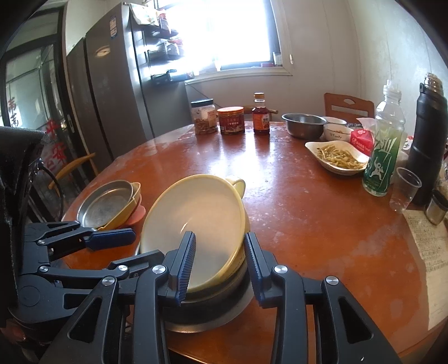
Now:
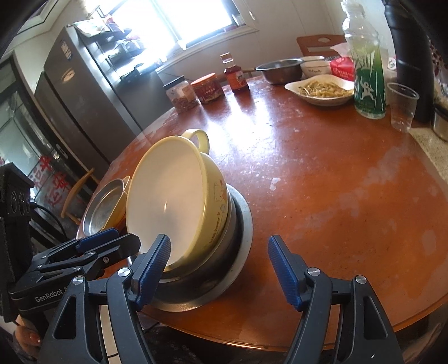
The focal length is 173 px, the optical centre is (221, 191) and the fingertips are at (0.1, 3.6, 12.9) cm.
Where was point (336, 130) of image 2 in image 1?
[340, 200]
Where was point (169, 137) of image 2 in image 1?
[212, 176]
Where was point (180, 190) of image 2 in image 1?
[202, 222]
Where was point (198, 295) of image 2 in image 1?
[200, 322]
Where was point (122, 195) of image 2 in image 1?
[132, 201]
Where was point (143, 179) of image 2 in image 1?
[169, 199]
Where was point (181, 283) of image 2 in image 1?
[190, 307]
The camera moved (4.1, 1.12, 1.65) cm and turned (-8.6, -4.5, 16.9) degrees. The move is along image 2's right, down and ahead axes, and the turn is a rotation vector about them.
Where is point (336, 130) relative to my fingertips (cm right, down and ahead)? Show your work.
In image 1: (340, 200)
Lens distortion: noticeable, but triangulation still works here
With the camera's turn undone = (340, 200) rotated by (8.6, 4.5, -16.9) degrees = (357, 134)
Shift in x = 357 − 336 = 21 px
Pixels from centre = 357 − 221 = 136 px
Depth = (focal length × move right − pixels from centre × move ahead) ÷ shift = (173 × 4.1 − 136 × 1.65) ÷ 21 = (709.3 − 224.4) ÷ 21 = 484.9 ÷ 21 = 23.1 cm
Right of the camera ≈ 19.5 cm
Down from the camera ≈ -10.2 cm
From the fingertips = (right, down, depth) − fingertips = (19.5, -10.2, 23.1) − (0.1, 3.6, 12.9) = (19.4, -13.8, 10.2) cm
Is that point where the fingertips would close? no
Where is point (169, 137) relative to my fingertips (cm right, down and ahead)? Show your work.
In image 1: (212, 176)
Lens distortion: small
With the camera's turn undone = (212, 176) rotated by (8.6, 4.5, -16.9) degrees = (217, 151)
Shift in x = 217 − 169 = 48 px
Pixels from centre = 217 − 221 = -4 px
Depth = (focal length × move right − pixels from centre × move ahead) ÷ shift = (173 × 4.1 − (-4) × 1.65) ÷ 48 = (709.3 − (-6.6)) ÷ 48 = 715.9 ÷ 48 = 14.9 cm
Right of the camera ≈ -4.7 cm
Down from the camera ≈ -4.9 cm
From the fingertips = (right, down, depth) − fingertips = (-4.7, -4.9, 14.9) − (0.1, 3.6, 12.9) = (-4.8, -8.5, 2.0) cm
Is that point where the fingertips would close? no
